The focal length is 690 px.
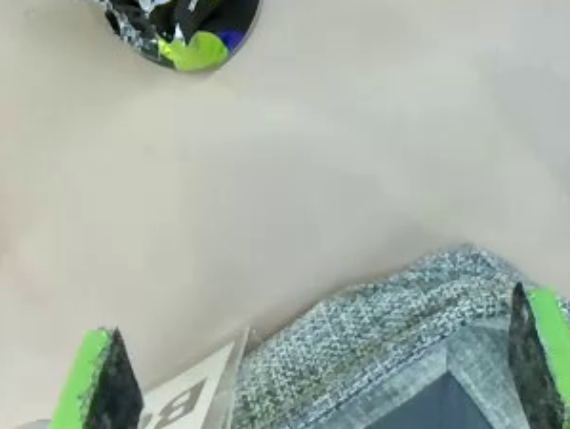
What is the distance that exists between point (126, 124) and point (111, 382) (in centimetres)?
14.7

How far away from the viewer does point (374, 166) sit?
241 mm

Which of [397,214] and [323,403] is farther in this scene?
[397,214]

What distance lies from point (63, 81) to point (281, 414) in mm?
159

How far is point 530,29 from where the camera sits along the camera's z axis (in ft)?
0.76

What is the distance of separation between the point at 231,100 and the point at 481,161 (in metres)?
0.09

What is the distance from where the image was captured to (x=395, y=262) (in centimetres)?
24.1

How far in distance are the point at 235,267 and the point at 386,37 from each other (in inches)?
3.91

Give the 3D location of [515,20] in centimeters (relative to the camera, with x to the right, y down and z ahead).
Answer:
(8.4, -6.9, 23.3)

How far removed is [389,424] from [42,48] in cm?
19.6

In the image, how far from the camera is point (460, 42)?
9.29 inches

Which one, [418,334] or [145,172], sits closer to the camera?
[418,334]

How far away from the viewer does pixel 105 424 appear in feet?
0.39

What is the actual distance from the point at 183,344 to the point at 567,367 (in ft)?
0.55

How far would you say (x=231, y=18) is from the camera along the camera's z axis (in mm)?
232

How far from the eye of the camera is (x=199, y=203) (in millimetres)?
251

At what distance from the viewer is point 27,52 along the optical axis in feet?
0.86

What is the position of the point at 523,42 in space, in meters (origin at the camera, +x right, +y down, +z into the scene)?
(0.086, -0.060, 0.233)

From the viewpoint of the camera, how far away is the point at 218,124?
0.25m

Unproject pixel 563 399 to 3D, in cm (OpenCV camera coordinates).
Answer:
(4.4, 3.0, 10.1)

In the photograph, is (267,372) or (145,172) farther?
(145,172)

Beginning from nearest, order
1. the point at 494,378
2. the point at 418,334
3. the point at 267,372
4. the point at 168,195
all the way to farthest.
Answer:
the point at 418,334 → the point at 267,372 → the point at 494,378 → the point at 168,195

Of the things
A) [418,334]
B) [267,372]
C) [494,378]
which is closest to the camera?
[418,334]
